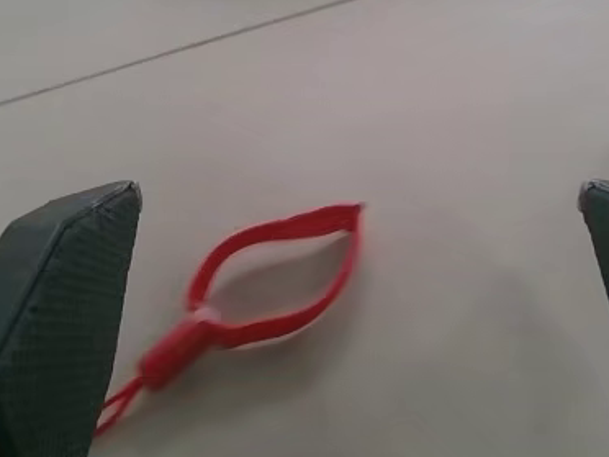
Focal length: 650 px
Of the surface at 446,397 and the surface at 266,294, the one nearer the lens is the surface at 446,397.
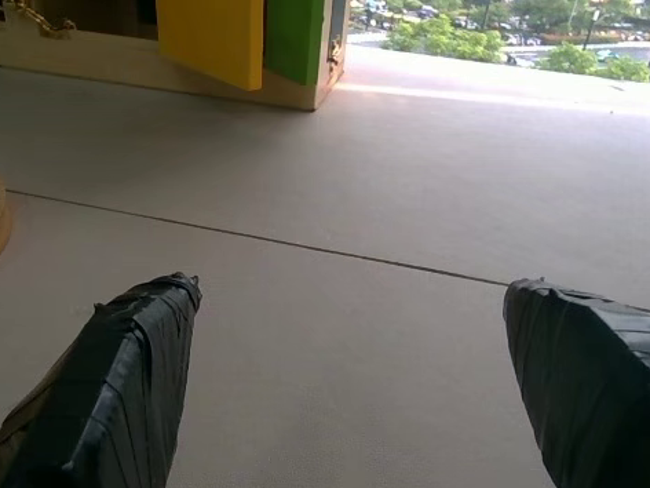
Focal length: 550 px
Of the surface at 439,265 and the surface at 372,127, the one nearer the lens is the surface at 439,265.
